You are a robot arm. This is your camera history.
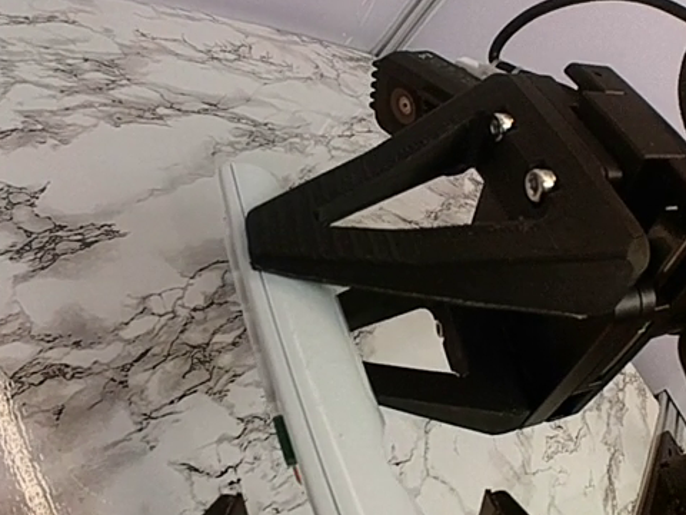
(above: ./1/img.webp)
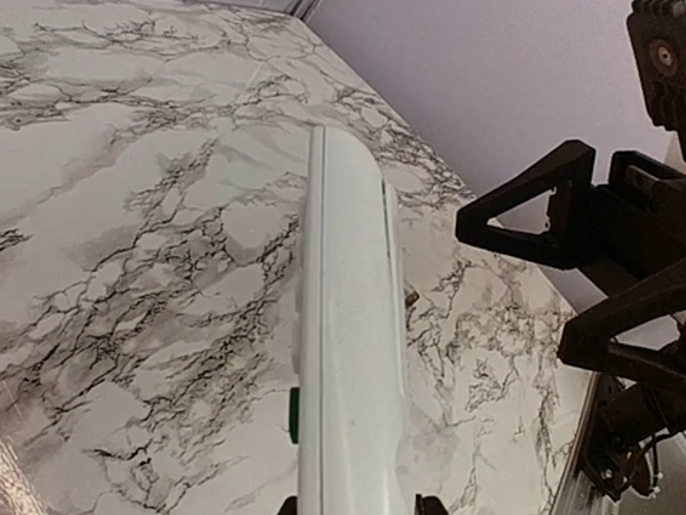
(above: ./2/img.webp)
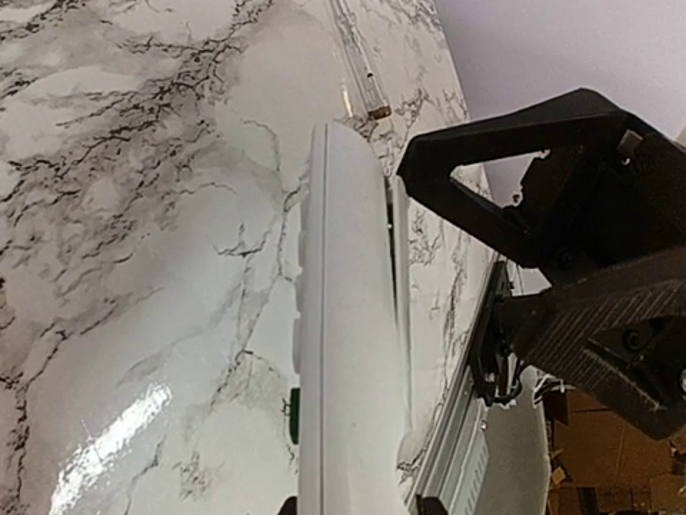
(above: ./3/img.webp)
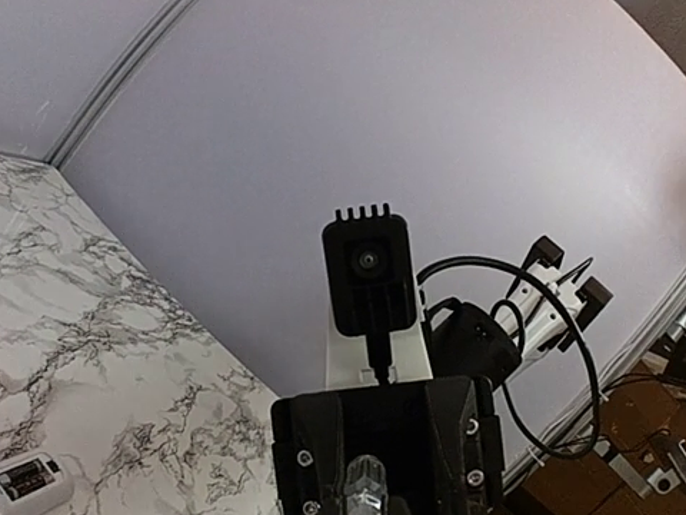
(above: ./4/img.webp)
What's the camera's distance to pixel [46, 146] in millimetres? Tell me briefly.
Pixel [46, 146] has a depth from the camera of 764 millimeters.
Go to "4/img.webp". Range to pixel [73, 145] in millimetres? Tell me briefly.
The camera depth at pixel [73, 145] is 807 millimeters.
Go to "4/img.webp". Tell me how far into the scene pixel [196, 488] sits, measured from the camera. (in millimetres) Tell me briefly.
The camera depth at pixel [196, 488] is 422 millimeters.
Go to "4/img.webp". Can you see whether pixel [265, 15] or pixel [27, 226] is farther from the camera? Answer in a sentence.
Of pixel [265, 15] and pixel [27, 226], the one sitting further away is pixel [265, 15].
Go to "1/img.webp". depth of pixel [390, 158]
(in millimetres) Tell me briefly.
The z-distance from the camera to pixel [390, 158] is 108 millimeters.
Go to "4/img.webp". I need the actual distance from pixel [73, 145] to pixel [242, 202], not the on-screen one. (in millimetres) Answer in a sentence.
Taking depth into account, pixel [73, 145] and pixel [242, 202] are 367 millimeters apart.
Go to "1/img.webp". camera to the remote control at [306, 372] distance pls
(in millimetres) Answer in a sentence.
The camera is separated from the remote control at [306, 372] by 88 millimeters.
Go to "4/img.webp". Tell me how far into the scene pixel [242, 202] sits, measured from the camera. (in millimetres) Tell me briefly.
Pixel [242, 202] has a depth from the camera of 791 millimeters.
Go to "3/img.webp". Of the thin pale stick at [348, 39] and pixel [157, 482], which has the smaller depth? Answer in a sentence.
Depth-wise, of the thin pale stick at [348, 39] and pixel [157, 482], the nearer is pixel [157, 482].
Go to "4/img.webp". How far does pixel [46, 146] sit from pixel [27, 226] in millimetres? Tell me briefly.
The distance separating pixel [27, 226] and pixel [46, 146] is roughly 294 millimeters.
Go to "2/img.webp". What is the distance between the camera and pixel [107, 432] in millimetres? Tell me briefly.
The distance from the camera to pixel [107, 432] is 210 millimeters.
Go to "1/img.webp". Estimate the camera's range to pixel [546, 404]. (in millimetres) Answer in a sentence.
The distance from the camera to pixel [546, 404] comes out to 123 millimeters.
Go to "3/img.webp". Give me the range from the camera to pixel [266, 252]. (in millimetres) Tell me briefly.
Pixel [266, 252] is at a depth of 201 millimeters.
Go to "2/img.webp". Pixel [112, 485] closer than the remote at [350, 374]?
no
